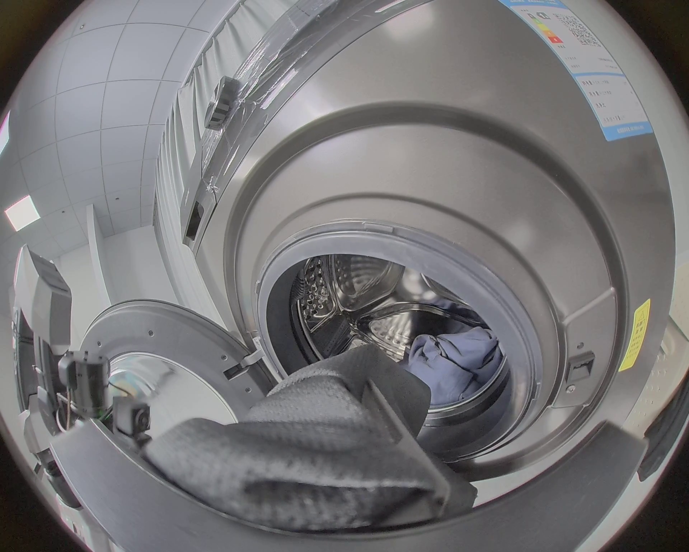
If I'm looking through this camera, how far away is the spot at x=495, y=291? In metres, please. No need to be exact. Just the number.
0.09

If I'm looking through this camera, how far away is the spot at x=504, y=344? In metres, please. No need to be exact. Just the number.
0.09

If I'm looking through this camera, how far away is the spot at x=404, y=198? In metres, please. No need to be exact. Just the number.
0.10

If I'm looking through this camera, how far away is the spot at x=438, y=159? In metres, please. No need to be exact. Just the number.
0.08

